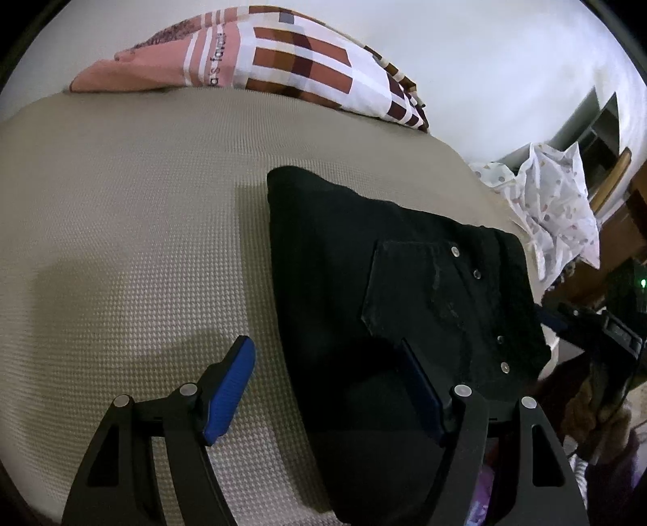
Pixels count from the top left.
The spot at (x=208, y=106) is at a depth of 24.2 centimetres.
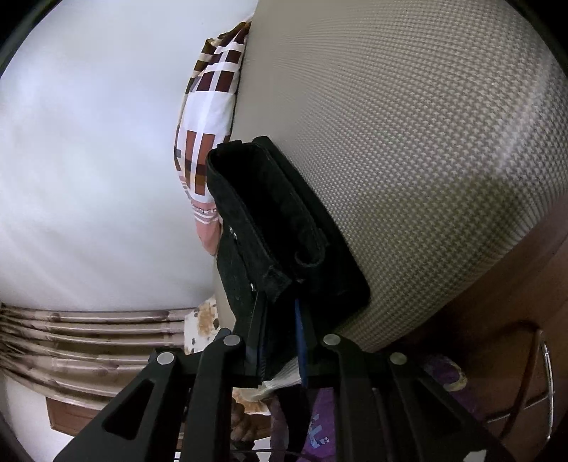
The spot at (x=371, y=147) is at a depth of 11.2 centimetres.
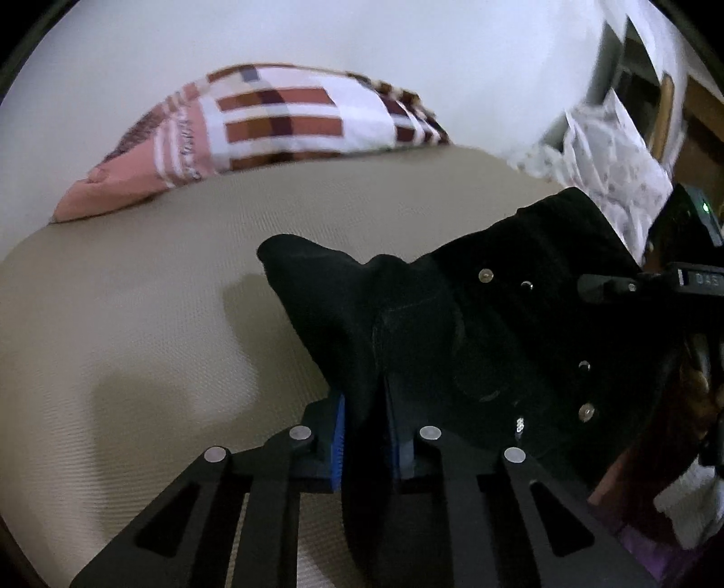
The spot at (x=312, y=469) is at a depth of 6.7 centimetres.
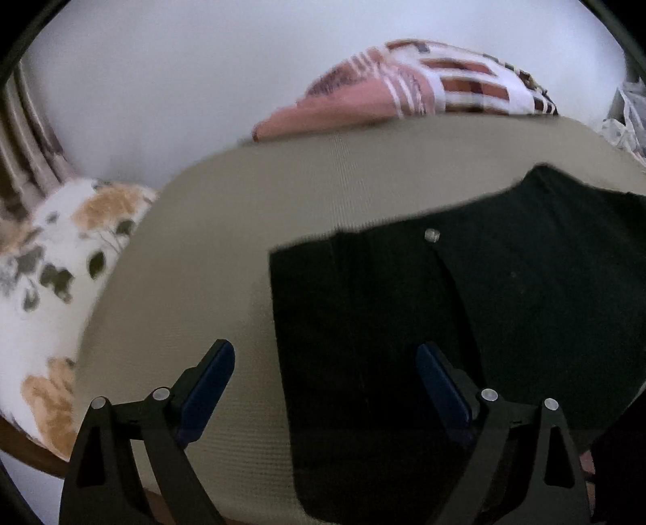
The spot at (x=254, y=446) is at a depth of 12.5 centimetres.
